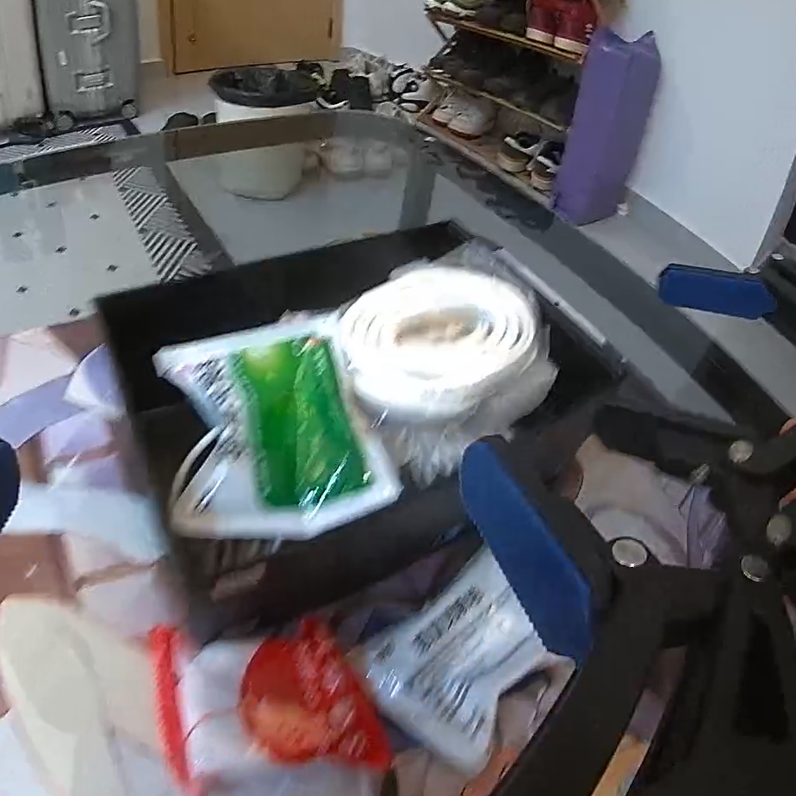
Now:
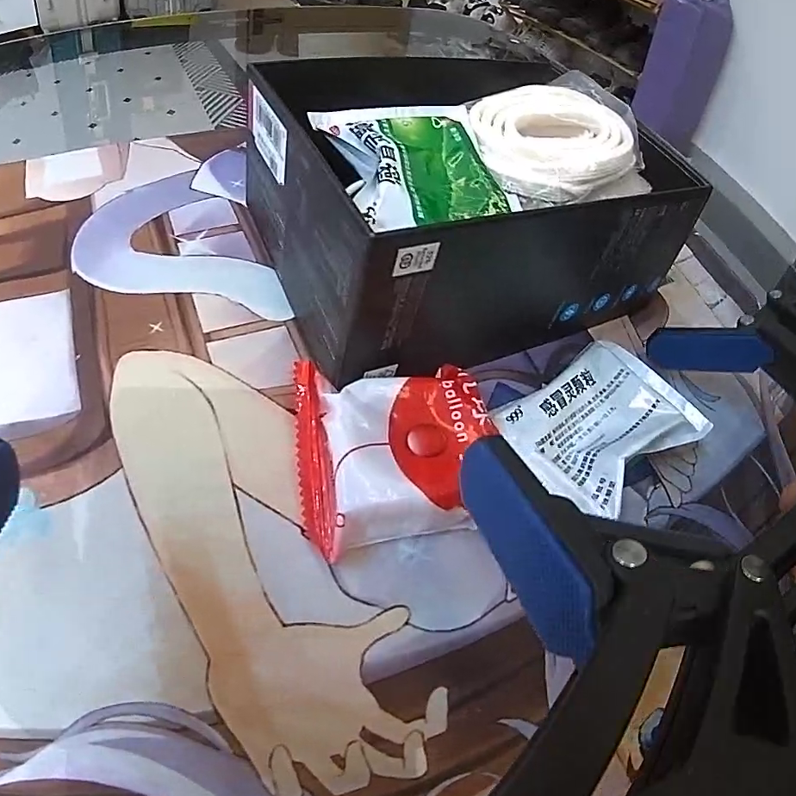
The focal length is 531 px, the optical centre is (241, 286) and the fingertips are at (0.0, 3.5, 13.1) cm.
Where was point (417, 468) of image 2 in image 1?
[265, 736]
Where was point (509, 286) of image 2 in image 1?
[375, 534]
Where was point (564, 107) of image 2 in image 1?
[451, 298]
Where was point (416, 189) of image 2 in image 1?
[266, 451]
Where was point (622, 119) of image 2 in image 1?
[522, 296]
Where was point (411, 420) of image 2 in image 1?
[259, 695]
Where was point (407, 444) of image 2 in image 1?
[254, 717]
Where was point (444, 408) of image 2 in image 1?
[296, 679]
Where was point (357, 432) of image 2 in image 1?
[208, 702]
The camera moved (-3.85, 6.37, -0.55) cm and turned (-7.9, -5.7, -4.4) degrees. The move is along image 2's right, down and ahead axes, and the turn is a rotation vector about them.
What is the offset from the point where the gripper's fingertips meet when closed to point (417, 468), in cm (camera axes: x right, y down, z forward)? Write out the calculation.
Same point in image 1: (265, 736)
Lens distortion: too large to triangulate
Estimated depth ≈ 13.4 cm
Right of the camera ≈ 4.8 cm
Down from the camera ≈ 5.0 cm
Offset = (right, down, depth) − fingertips = (4.8, 5.0, 13.4) − (0.0, 3.5, 13.1) = (4.8, 1.5, 0.3) cm
Between the fingers? maybe
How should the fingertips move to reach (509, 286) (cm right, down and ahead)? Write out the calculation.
Same point in image 1: (375, 534)
Lens distortion: too large to triangulate
Estimated depth ≈ 15.2 cm
Right of the camera ≈ 8.4 cm
Down from the camera ≈ 0.0 cm
Offset = (right, down, depth) − fingertips = (8.4, 0.0, 15.2) − (0.0, 3.5, 13.1) = (8.4, -3.5, 2.1) cm
Between the fingers? no
